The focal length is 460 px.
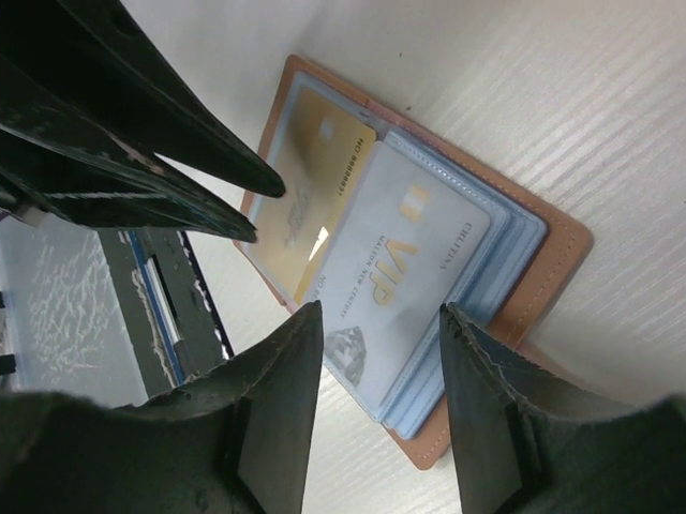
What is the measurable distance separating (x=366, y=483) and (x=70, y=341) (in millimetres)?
413

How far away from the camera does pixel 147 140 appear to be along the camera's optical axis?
203 mm

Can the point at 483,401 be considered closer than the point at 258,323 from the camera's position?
Yes

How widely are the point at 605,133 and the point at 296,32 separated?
155mm

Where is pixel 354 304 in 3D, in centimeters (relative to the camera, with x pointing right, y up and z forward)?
(0.5, -1.9, 18.6)

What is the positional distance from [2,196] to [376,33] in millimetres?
163

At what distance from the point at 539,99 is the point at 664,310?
0.071 meters

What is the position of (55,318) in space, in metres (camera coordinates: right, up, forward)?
(-0.312, -0.067, 0.533)

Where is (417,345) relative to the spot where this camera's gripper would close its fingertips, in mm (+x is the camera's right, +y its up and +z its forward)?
(15, -14, 15)

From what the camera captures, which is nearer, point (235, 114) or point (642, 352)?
point (642, 352)

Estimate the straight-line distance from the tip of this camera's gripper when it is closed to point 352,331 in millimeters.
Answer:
40

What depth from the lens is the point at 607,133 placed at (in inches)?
4.88

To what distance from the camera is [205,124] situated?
0.593ft

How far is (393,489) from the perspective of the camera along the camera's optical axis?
186 millimetres

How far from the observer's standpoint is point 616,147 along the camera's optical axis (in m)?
0.122

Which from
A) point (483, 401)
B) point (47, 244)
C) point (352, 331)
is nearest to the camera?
point (483, 401)

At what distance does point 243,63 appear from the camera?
255 mm

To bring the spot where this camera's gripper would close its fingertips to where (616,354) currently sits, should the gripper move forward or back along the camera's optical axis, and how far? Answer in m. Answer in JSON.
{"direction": "back", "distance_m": 0.025}

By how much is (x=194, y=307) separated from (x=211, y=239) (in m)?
0.049

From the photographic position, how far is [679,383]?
11.3cm

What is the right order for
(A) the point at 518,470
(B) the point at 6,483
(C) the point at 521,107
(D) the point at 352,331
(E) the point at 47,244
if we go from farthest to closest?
(E) the point at 47,244, (D) the point at 352,331, (C) the point at 521,107, (A) the point at 518,470, (B) the point at 6,483

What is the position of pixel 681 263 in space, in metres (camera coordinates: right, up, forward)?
(0.088, -0.002, 0.112)

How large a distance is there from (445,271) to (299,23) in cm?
14.3

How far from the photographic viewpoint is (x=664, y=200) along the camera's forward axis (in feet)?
0.375

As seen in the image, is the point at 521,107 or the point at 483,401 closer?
the point at 483,401

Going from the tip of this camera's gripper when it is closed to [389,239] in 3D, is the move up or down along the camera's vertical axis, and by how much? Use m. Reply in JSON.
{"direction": "up", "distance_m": 0.024}

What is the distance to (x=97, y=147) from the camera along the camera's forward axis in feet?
0.525
